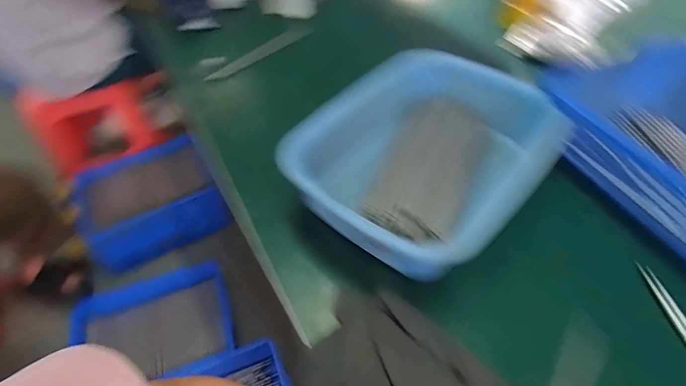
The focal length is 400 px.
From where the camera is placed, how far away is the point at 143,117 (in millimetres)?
1299

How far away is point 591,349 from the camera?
46.8cm

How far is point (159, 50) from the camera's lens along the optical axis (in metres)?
1.126

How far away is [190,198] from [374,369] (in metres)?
0.940

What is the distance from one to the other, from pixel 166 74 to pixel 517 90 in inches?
42.00

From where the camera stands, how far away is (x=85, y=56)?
1040 millimetres

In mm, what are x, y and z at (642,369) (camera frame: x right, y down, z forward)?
(326, 192, 430)

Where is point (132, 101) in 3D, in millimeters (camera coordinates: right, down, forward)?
(-653, -283, 1229)

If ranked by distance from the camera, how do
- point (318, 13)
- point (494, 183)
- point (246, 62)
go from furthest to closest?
point (318, 13)
point (246, 62)
point (494, 183)

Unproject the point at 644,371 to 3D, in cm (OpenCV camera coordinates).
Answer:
(32.7, 19.3, 42.8)

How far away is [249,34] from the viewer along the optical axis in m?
0.800

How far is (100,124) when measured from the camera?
48.03 inches

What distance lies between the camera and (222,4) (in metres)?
0.845

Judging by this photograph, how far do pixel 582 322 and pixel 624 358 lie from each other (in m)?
0.055

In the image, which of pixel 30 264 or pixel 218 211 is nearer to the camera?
pixel 30 264

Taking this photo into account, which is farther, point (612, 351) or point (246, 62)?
point (246, 62)

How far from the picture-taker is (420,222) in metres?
0.459

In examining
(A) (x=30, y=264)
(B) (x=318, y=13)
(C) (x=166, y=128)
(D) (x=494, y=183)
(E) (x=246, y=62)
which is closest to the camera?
(D) (x=494, y=183)

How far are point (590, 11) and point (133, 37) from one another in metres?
1.045

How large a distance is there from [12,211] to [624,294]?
46.29 inches

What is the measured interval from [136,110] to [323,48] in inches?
29.50

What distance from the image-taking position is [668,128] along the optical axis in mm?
564

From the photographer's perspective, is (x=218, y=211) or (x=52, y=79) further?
(x=218, y=211)
